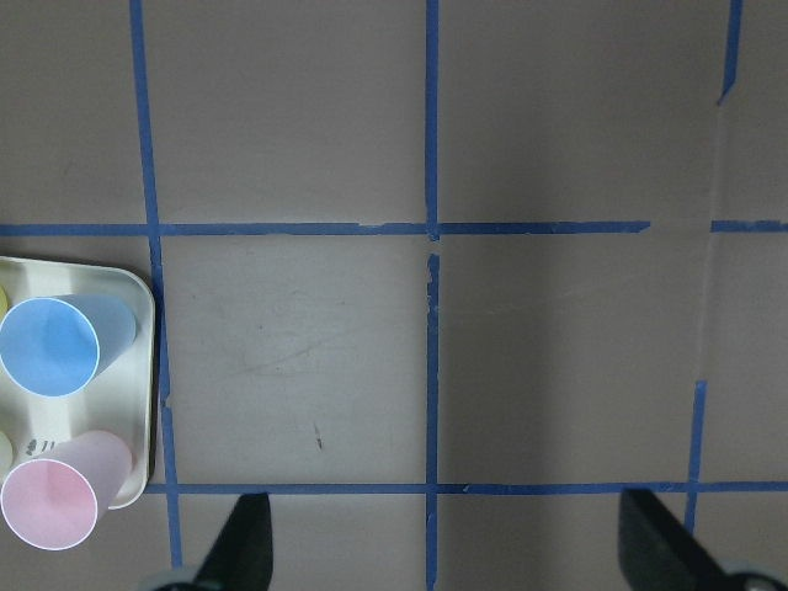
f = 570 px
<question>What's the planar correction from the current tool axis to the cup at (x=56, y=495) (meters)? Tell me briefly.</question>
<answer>Shift 0.283 m left and 0.129 m down.</answer>
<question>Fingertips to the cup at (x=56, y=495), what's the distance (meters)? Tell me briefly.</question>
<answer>0.417 m from the fingertips.</answer>
